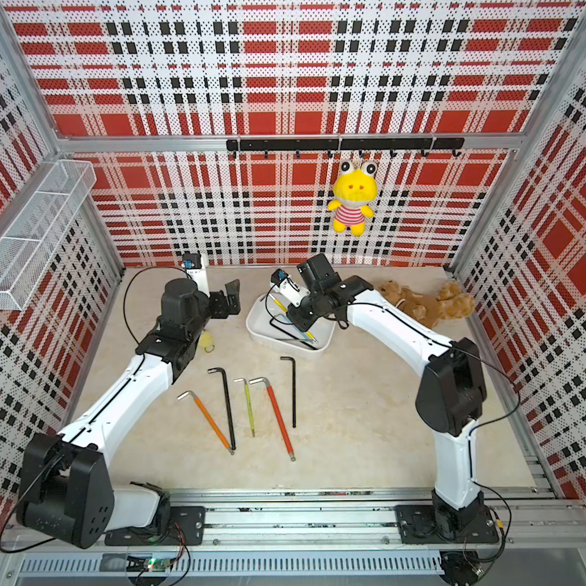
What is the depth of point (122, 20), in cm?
73.4
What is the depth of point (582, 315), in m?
0.772
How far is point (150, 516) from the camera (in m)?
0.630
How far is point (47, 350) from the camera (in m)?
0.904
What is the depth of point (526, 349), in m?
0.948
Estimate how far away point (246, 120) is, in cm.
88.9
